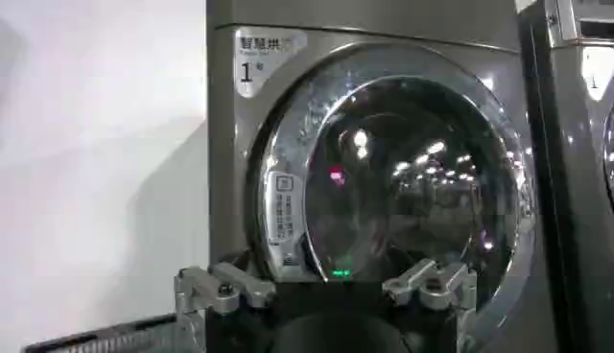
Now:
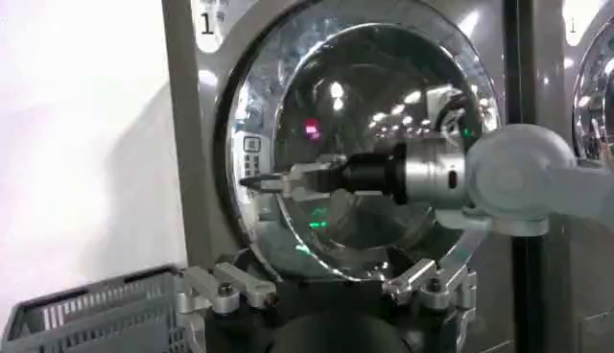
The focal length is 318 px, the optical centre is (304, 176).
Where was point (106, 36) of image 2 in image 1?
[146, 88]
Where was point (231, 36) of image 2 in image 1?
[268, 84]
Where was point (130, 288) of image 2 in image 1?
[142, 334]
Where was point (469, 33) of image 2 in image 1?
[492, 87]
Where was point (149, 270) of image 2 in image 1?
[159, 317]
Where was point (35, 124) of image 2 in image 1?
[72, 164]
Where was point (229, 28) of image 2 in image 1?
[267, 76]
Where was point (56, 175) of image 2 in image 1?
[82, 213]
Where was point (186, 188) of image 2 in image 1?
[214, 225]
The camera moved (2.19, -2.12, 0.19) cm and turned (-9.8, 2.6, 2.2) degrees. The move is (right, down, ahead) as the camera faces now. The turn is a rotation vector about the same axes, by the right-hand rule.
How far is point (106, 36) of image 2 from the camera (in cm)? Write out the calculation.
In image 1: (146, 88)
Lens distortion: small
With the camera's turn undone = (146, 88) rotated by (9.8, -2.6, -2.2) degrees = (112, 30)
Parallax in x = 112 - 106 = 6 px, too small to triangulate
Depth by eye ≈ 110.4 cm
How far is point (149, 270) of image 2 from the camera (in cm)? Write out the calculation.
In image 1: (159, 317)
Lens distortion: small
With the camera's turn undone = (159, 317) rotated by (9.8, -2.6, -2.2) degrees = (155, 264)
Parallax in x = 155 - 149 = 6 px, too small to triangulate
Depth by eye ≈ 112.0 cm
